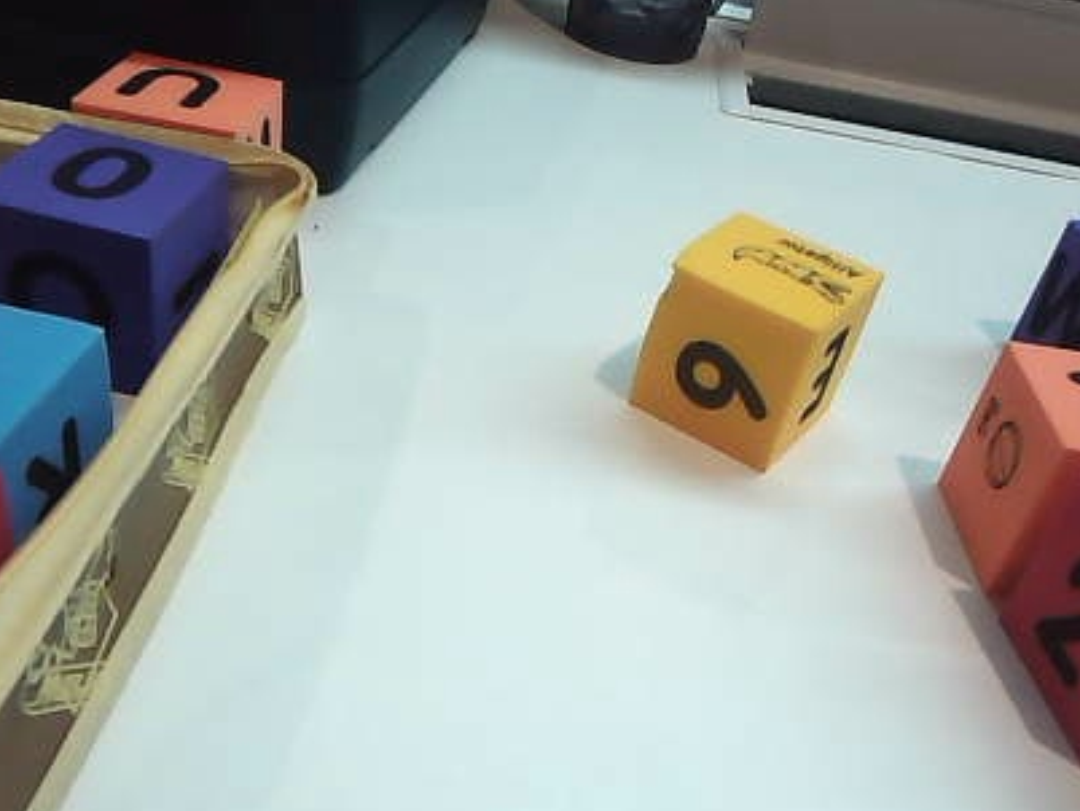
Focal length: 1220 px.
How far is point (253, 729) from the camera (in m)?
0.257
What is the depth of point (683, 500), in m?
0.343
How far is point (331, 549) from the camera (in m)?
0.304
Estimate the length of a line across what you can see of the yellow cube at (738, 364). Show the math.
Real size ≈ 6.9 cm
Endpoints: (706, 441), (795, 234)
Size in the image = √((795 − 706)² + (441 − 234)²) = 225 px
